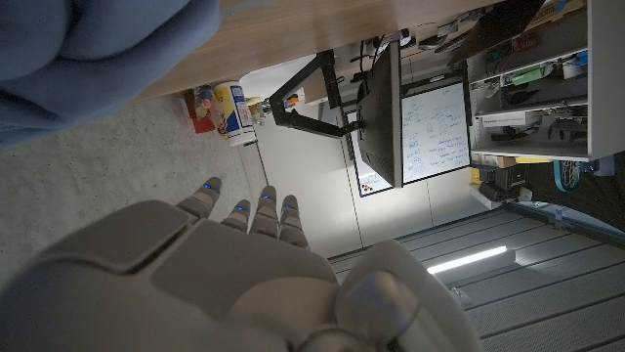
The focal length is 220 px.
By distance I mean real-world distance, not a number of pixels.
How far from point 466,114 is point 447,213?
1016 mm

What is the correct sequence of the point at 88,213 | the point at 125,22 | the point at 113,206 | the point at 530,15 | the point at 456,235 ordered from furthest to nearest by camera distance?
the point at 456,235, the point at 530,15, the point at 113,206, the point at 88,213, the point at 125,22

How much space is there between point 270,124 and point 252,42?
1836 millimetres

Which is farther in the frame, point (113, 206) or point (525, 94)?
point (525, 94)

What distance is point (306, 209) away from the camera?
2349mm

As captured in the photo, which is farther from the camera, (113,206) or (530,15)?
(530,15)

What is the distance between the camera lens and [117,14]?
0.401 ft

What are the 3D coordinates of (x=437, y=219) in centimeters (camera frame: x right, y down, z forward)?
(147.2, 40.5, 247.6)

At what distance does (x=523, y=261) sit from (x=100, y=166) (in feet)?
8.817

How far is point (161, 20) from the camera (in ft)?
0.484

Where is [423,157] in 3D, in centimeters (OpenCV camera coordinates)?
(111.9, -20.9, 210.6)

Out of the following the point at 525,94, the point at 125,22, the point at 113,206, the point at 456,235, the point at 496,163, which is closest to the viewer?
the point at 125,22

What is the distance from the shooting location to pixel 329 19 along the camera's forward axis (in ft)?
1.263

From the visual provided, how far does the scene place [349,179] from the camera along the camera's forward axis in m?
2.324

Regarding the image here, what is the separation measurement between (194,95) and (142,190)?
14.45 inches

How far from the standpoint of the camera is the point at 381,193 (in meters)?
2.371

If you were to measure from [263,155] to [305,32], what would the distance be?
1869 mm

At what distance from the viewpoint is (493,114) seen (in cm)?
194.2

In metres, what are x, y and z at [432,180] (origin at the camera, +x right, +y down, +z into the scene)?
(1.364, -0.008, 2.384)

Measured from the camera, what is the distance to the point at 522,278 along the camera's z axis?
65.50 inches

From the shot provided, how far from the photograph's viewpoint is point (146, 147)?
1.915 ft

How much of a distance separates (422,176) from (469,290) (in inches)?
37.73

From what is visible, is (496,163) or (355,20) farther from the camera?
(496,163)
